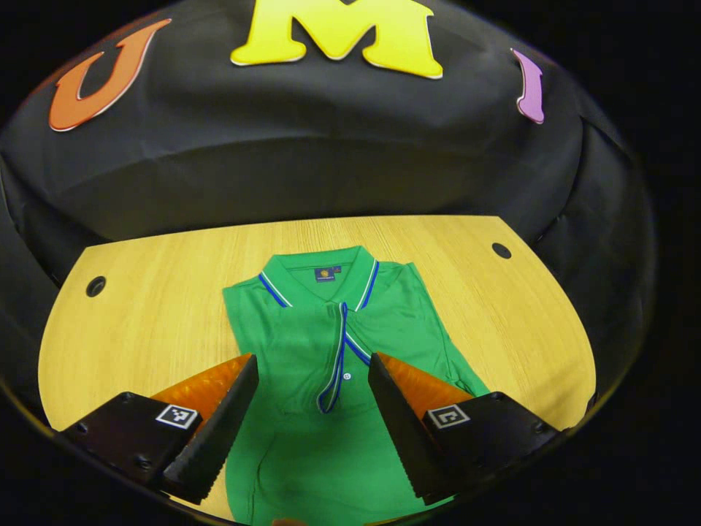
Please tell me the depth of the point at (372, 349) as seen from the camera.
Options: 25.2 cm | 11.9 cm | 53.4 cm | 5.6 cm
25.2 cm
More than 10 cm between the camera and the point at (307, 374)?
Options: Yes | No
Yes
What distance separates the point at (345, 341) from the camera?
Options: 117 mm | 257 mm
257 mm
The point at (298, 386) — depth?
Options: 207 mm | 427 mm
207 mm
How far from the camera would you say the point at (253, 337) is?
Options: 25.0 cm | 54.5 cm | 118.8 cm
25.0 cm
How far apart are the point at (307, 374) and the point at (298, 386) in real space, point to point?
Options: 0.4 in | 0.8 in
0.8 in
